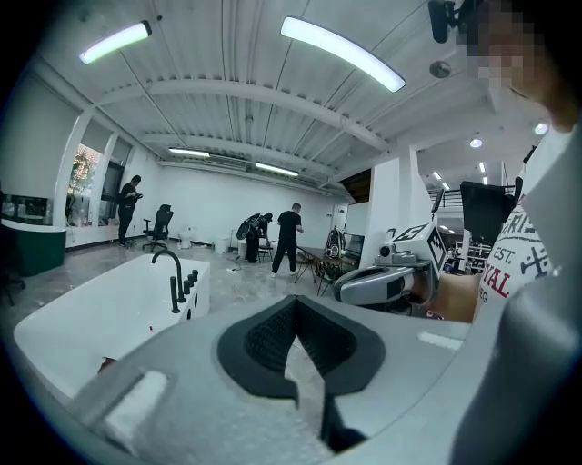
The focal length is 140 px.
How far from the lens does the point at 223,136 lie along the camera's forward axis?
2.615 metres

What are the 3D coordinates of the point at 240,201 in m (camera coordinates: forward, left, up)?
(4.294, 1.710, 0.889)

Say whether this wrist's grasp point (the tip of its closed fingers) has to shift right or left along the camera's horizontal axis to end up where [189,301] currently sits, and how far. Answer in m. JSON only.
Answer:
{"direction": "left", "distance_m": 0.631}

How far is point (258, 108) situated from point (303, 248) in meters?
2.499

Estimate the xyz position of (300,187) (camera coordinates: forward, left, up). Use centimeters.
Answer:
(458.7, -27.2, 139.9)

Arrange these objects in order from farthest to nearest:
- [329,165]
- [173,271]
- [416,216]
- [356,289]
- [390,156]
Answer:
[329,165]
[390,156]
[416,216]
[173,271]
[356,289]

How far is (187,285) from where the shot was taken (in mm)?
691

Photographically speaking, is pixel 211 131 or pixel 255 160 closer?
pixel 211 131

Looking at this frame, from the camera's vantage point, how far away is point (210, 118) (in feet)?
6.447

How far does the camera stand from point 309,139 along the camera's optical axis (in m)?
2.470

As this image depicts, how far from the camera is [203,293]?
1.031m

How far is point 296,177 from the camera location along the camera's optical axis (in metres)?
4.691

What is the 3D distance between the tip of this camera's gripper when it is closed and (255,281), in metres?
2.557

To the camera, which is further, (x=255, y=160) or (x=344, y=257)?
(x=255, y=160)

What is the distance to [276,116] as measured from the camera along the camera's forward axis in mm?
1937

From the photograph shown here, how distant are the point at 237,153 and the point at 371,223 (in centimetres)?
382.0

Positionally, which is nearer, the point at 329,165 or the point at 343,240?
the point at 343,240

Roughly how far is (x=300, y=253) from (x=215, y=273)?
123.08 inches

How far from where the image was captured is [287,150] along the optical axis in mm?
3024

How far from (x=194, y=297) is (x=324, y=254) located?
175.2 cm

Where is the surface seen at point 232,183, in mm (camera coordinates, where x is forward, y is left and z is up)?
(4175, 1980, 1489)

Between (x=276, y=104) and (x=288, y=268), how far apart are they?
338.6 centimetres

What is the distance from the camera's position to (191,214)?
380.4 cm

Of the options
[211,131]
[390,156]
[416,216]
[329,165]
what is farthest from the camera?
[329,165]

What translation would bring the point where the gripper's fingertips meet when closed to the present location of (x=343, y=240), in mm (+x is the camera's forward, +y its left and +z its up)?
(1818, -732, -124)

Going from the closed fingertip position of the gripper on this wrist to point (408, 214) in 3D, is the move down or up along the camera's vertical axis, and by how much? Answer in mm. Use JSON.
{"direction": "up", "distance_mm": 242}

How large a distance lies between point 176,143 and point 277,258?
12.322ft
